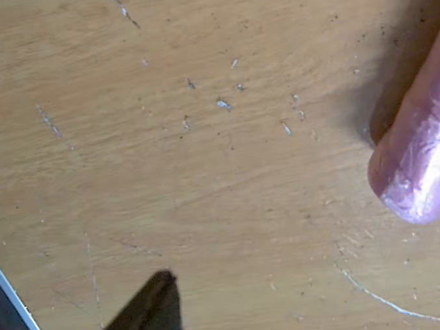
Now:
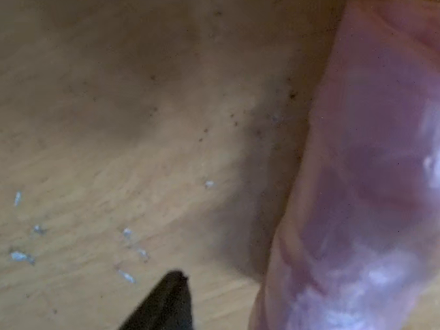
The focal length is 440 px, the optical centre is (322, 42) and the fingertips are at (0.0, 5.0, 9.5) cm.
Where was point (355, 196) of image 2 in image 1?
out of view
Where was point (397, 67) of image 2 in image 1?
out of view
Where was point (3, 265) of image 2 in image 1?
[210, 109]
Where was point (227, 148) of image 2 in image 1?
[374, 48]
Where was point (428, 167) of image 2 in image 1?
out of view
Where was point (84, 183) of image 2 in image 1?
[279, 59]
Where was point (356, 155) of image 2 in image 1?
out of view
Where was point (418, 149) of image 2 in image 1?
out of view
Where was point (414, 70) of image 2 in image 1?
out of view
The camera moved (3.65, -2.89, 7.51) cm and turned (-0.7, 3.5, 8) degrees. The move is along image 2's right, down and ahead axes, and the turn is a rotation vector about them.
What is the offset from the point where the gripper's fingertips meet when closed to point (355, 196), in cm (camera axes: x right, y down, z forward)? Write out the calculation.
Same point in image 1: out of view, so can't triangulate
Depth ~ 8.7 cm
Right of the camera ~ 0.7 cm
Down from the camera ~ 2.9 cm
Offset = (right, down, depth) - fingertips = (0.7, 2.9, 8.7) - (0.0, 5.0, 9.5) = (0.7, -2.1, -0.8) cm
Would the fingertips close on that exact spot? no
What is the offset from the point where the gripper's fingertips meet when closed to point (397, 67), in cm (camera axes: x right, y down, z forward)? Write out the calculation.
Same point in image 1: out of view, so can't triangulate
Depth ~ 8.0 cm
Right of the camera = (x - centre x) * depth / focal length = (397 - 322) * 8.0 / 440 = 1.4 cm
Down from the camera = (y - centre y) * depth / focal length = (67 - 42) * 8.0 / 440 = 0.5 cm
Offset = (right, down, depth) - fingertips = (1.4, 0.5, 8.0) - (0.0, 5.0, 9.5) = (1.4, -4.5, -1.5) cm
Would the fingertips close on that exact spot? no
